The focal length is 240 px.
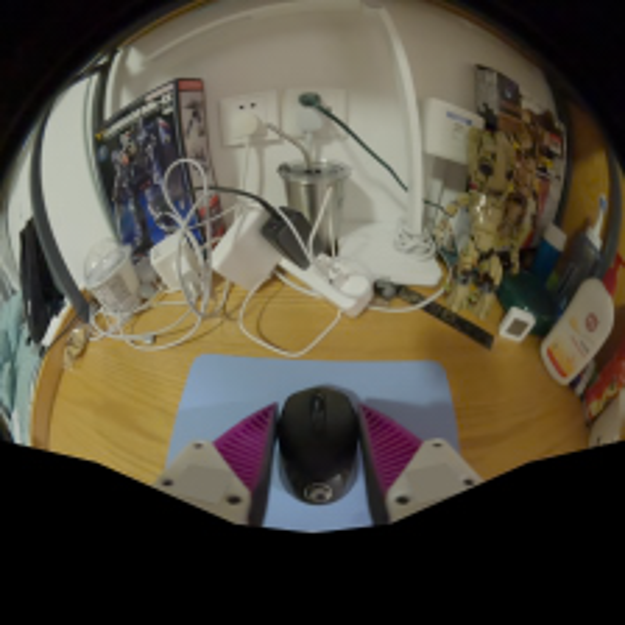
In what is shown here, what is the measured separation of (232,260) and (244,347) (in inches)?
3.76

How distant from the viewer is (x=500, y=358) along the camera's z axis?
220 mm

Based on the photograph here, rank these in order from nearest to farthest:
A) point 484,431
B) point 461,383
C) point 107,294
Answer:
point 484,431 < point 461,383 < point 107,294

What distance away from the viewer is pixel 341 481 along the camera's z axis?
5.04 inches

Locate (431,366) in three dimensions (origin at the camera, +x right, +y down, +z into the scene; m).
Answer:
(0.120, 0.056, 0.223)

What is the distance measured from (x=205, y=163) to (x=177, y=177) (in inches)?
2.32

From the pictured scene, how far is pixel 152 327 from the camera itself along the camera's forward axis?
27.4 cm

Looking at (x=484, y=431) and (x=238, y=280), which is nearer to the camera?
(x=484, y=431)

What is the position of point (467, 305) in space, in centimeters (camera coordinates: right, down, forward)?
(20.1, -0.8, 27.2)

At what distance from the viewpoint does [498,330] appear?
0.812 ft

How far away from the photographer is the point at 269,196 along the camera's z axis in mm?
362

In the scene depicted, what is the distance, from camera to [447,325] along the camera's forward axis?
0.259 m

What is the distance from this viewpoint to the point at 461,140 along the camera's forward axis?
0.215m

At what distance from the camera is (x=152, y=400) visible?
0.668 ft

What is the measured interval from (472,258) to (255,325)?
0.272 meters

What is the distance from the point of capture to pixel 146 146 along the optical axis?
0.213 meters

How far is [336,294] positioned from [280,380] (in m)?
0.105

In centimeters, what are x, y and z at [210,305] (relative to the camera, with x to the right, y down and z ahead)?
(-13.1, -0.8, 29.4)

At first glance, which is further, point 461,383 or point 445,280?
point 445,280

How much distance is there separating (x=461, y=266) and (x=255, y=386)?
270mm

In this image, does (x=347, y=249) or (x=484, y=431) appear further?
(x=347, y=249)

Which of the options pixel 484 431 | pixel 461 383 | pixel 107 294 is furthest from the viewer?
pixel 107 294

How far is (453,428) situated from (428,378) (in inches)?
2.30
